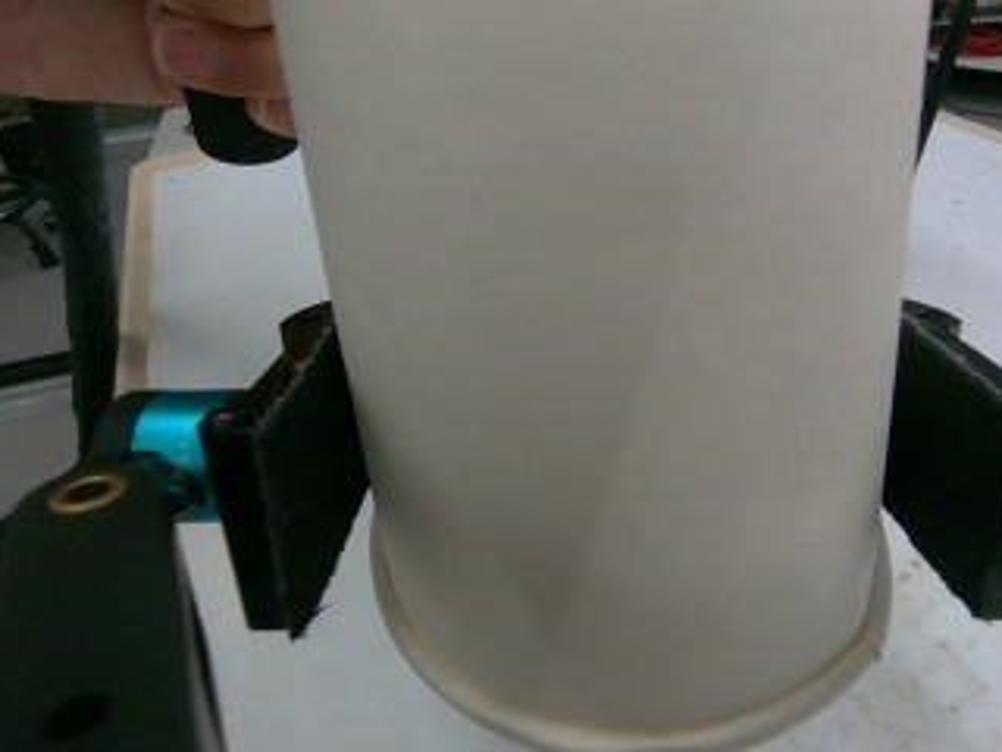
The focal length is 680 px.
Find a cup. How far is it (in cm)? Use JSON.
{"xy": [615, 283], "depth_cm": 6.3}
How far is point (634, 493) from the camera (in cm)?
7.2
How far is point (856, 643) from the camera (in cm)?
9.7
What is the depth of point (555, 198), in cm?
6.0
